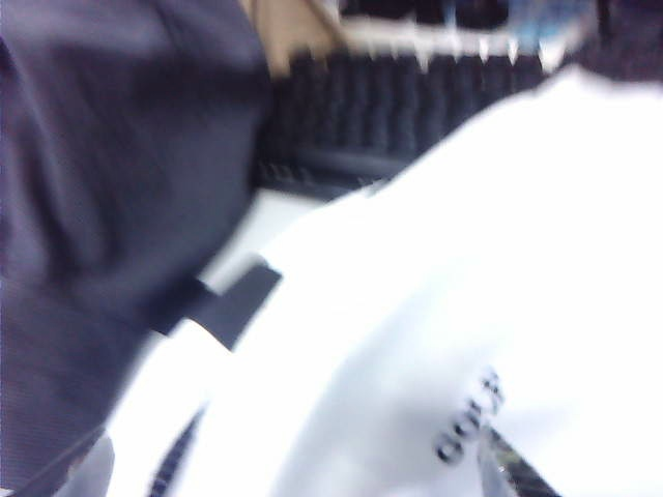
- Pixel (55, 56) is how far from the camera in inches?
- approximately 9.5 inches
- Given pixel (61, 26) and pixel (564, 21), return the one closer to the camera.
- pixel (61, 26)
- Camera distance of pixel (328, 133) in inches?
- approximately 12.3 inches
